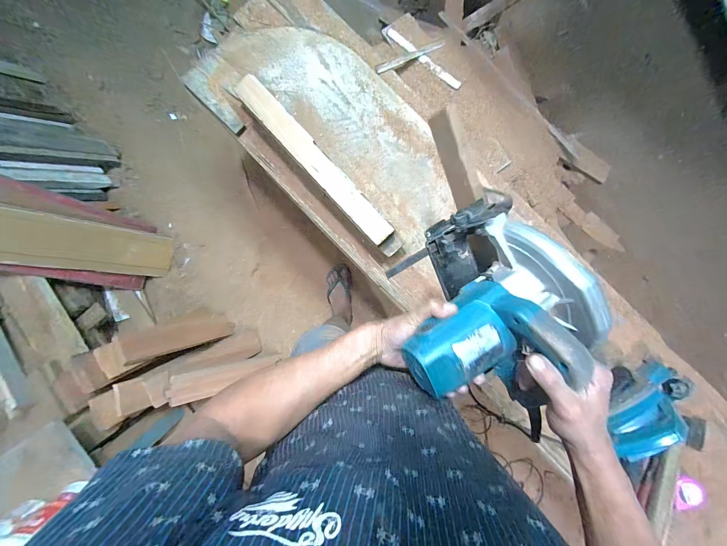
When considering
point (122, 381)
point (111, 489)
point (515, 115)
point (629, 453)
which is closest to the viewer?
point (111, 489)

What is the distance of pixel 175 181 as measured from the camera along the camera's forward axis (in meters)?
1.460

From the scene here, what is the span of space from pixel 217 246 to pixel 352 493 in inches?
58.99

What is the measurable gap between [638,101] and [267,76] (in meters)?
1.917

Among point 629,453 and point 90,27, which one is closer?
point 629,453

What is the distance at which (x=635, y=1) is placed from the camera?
1.383 meters

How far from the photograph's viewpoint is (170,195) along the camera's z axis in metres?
1.457

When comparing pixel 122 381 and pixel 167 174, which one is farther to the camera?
pixel 167 174

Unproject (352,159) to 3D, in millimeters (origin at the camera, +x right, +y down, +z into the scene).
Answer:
(-29, -294, 799)

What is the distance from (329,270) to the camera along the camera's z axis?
144.8cm

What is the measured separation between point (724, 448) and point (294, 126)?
48.39 inches

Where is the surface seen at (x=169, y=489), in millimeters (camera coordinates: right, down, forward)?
(-135, 150, 213)

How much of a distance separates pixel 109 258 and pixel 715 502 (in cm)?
209.3

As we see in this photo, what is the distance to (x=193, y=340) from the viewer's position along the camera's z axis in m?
1.338

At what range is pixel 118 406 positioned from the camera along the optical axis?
3.510 ft

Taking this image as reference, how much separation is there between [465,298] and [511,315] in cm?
5.7

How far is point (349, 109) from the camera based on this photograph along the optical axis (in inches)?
31.32

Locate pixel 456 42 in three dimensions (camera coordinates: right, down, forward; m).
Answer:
(0.264, -0.654, 0.872)

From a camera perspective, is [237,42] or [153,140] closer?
[237,42]

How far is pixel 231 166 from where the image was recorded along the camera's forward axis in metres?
1.439

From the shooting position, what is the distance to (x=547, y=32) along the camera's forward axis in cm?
131.6

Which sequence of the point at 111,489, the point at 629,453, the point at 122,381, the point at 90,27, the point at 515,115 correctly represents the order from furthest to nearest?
the point at 90,27, the point at 122,381, the point at 515,115, the point at 629,453, the point at 111,489

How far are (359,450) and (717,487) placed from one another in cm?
99.9
